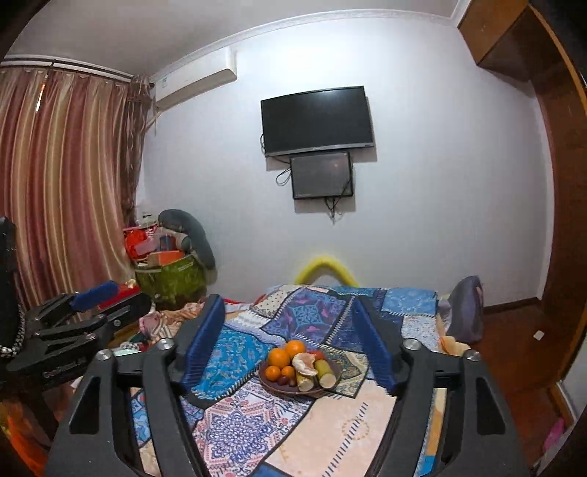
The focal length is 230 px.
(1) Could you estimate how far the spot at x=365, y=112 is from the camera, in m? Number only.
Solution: 1.22
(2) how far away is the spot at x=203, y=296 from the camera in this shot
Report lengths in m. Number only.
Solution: 1.89
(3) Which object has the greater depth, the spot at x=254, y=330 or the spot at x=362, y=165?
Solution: spot at x=362, y=165
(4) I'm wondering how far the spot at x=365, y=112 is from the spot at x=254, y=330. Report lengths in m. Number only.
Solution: 1.38
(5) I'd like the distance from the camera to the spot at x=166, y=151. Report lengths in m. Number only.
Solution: 1.77
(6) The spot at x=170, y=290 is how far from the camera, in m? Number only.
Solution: 1.47
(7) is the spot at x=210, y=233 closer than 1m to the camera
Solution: No
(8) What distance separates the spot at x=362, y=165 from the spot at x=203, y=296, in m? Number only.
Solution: 1.66
